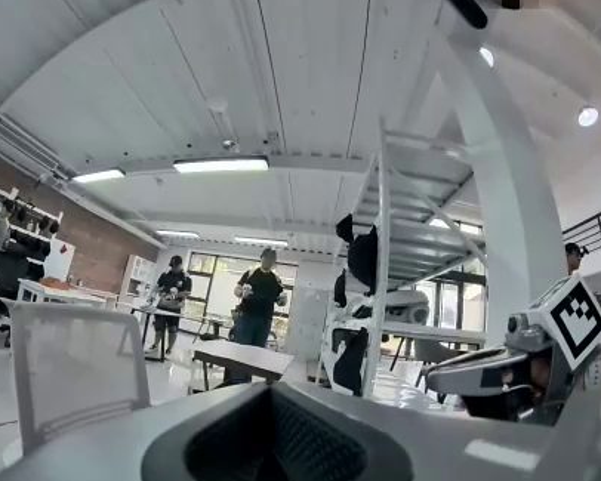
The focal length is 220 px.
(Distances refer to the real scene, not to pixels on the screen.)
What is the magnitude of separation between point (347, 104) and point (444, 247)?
166.7cm

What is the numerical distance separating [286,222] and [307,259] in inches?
43.85

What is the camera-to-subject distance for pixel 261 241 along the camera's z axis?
4812mm

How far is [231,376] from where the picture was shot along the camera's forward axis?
1.679m

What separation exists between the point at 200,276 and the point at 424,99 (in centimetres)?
502.5

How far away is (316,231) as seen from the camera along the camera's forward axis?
4.582 meters

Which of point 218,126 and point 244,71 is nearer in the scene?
point 244,71

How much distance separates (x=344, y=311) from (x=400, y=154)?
3.560ft

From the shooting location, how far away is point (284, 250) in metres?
5.270

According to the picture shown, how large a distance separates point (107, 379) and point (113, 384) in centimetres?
2.7

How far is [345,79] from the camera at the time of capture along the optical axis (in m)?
1.795

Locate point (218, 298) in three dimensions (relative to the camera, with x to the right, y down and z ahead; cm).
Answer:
(-185.7, 129.4, 470.0)

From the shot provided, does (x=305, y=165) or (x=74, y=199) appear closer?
(x=305, y=165)

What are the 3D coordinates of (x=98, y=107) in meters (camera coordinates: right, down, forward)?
(-2.331, -1.733, 1.889)

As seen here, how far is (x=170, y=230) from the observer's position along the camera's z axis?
4.724 metres

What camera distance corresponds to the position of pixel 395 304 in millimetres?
1240

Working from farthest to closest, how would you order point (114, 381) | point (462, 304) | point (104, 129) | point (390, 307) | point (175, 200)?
point (462, 304) > point (175, 200) > point (104, 129) > point (390, 307) > point (114, 381)

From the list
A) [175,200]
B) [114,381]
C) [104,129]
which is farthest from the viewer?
[175,200]

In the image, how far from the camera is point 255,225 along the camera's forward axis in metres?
4.628

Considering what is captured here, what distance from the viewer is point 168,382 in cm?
197.5

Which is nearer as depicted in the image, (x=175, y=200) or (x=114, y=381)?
(x=114, y=381)

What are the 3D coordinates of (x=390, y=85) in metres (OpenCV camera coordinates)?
(0.808, -1.376, 1.778)

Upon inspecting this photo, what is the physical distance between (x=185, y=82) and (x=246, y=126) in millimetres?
808
